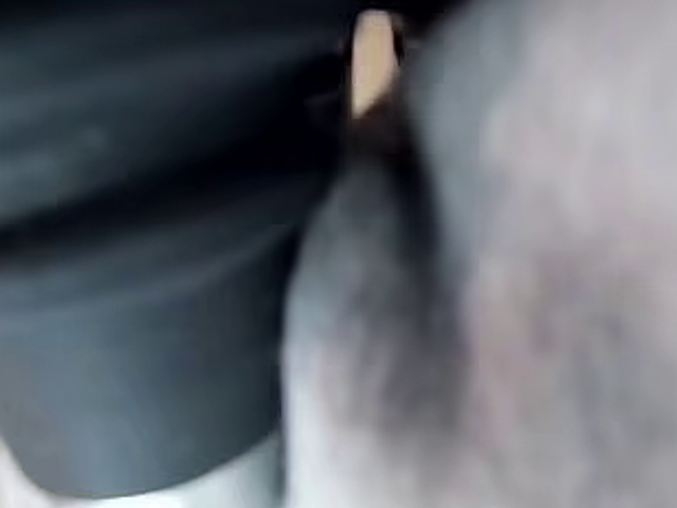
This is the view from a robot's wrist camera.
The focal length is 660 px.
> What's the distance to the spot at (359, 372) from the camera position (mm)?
75
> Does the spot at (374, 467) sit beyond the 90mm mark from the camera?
nope
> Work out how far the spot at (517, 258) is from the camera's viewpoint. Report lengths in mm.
61
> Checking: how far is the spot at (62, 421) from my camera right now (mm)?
81
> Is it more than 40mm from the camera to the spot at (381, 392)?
yep
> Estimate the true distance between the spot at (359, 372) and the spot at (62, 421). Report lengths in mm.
39
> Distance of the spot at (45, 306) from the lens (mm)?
73
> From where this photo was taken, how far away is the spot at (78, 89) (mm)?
73
